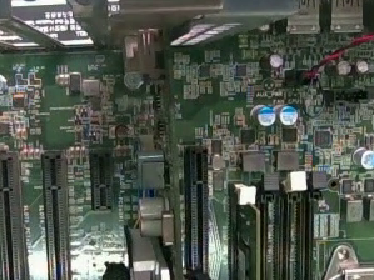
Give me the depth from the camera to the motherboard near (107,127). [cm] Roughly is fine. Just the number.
21
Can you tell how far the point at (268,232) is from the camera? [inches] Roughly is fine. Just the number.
9
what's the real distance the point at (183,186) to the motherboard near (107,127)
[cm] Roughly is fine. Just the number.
4
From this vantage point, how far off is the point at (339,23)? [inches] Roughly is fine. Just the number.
8
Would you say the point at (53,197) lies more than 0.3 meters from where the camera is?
No.
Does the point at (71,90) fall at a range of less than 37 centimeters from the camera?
Yes.
